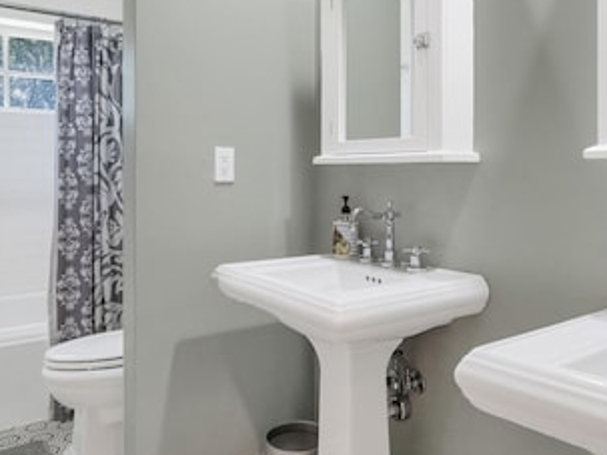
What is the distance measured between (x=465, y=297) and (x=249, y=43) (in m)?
1.11

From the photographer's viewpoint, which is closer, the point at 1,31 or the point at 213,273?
the point at 213,273

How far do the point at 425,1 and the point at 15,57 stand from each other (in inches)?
115

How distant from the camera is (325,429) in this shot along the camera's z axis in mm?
1568

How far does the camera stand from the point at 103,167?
9.11 feet

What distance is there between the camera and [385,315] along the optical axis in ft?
4.18

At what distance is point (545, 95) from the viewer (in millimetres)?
1304

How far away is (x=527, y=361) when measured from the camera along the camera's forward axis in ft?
2.92

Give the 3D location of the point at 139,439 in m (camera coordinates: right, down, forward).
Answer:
(-0.50, 0.64, 1.82)

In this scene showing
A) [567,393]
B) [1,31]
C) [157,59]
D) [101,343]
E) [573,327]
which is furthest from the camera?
[1,31]

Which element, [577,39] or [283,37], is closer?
[577,39]

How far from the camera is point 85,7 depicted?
3.48 metres

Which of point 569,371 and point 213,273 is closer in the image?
point 569,371

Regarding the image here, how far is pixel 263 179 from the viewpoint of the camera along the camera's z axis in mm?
1983

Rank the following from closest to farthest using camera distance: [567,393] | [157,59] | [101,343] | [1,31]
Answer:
[567,393]
[157,59]
[101,343]
[1,31]

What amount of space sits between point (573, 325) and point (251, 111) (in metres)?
1.23

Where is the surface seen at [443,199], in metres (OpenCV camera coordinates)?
(0.40, -0.08, 1.60)

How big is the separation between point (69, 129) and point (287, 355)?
1.54 m

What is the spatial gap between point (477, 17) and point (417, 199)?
542mm

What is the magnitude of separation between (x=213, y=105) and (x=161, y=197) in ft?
1.14

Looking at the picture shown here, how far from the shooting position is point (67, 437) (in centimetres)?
258

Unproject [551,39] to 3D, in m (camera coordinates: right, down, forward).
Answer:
(0.58, -0.44, 1.28)

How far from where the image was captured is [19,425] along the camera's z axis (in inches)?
106
